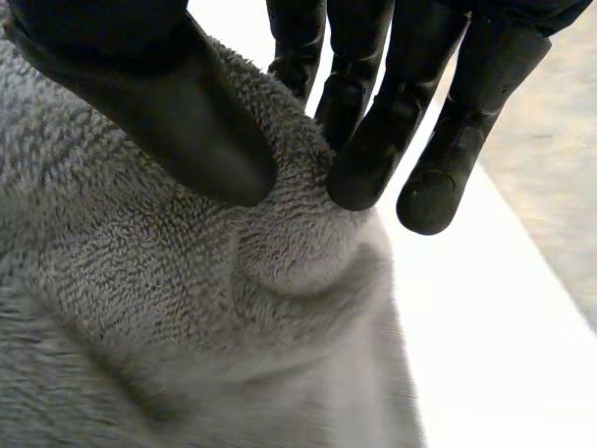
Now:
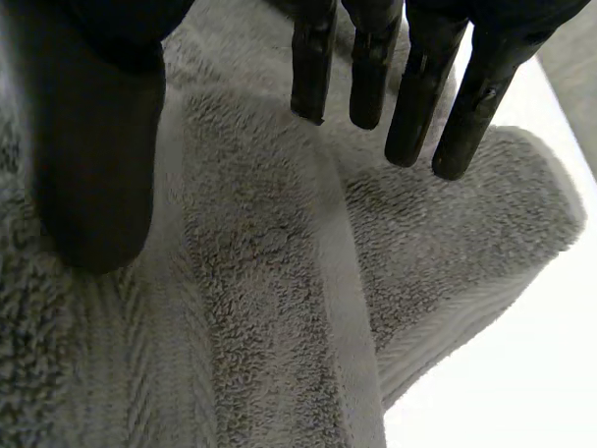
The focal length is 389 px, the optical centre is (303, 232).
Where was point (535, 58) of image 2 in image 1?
[544, 269]
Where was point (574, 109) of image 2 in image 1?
out of view
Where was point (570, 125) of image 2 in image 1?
out of view
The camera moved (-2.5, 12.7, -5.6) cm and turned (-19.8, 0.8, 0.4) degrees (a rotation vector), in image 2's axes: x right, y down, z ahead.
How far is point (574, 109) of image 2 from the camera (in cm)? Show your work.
Match in image 1: out of view, so can't triangulate
Depth by eye ≈ 54.9 cm
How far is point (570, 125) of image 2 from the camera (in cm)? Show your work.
Match in image 1: out of view, so can't triangulate
Depth by eye ≈ 55.4 cm
